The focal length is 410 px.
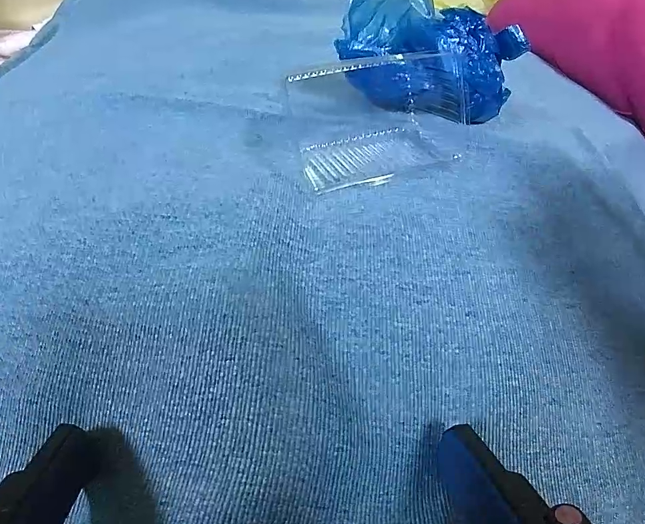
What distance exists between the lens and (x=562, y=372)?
0.405 ft

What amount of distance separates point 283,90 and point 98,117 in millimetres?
114

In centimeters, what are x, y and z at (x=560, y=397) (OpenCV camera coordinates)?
(8.3, 4.2, 11.7)

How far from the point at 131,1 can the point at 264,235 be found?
0.457m

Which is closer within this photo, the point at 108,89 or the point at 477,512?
the point at 477,512

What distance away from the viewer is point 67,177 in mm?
169

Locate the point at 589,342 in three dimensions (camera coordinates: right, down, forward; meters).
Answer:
(0.105, 0.027, 0.132)

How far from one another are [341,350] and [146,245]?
81 millimetres

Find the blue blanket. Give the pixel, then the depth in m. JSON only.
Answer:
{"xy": [196, 288], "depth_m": 0.131}

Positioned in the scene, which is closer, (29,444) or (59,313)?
(29,444)

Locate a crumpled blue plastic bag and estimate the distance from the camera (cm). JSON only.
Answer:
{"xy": [481, 65], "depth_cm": 19.5}

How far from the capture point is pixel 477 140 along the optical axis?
0.217m

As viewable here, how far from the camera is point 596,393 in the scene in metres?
0.119

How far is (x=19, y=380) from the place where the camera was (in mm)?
100

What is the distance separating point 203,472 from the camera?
92mm

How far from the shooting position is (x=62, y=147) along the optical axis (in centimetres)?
18.8

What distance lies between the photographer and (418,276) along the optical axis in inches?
5.67

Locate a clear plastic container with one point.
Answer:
(356, 153)

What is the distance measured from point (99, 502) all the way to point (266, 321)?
0.074 metres

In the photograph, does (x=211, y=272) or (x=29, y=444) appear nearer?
(x=29, y=444)
